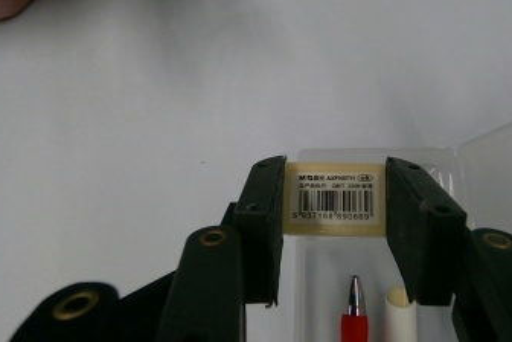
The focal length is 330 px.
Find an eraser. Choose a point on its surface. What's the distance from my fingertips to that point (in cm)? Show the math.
Where the fingertips would meet: pixel (327, 178), depth: about 11.2 cm
Eraser: pixel (337, 200), depth: about 8.5 cm
Forward = object depth - fingertip depth = 8.5 - 11.2 = -2.7 cm
Right of the fingertips: about 0.0 cm
Down from the fingertips: about 0.4 cm
Total distance = sqrt(forward^2 + right^2 + down^2) = sqrt((-2.7)^2 + 0.0^2 + 0.4^2) = 2.7 cm
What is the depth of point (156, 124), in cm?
19.1
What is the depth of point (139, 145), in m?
0.188
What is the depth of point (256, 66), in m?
0.197
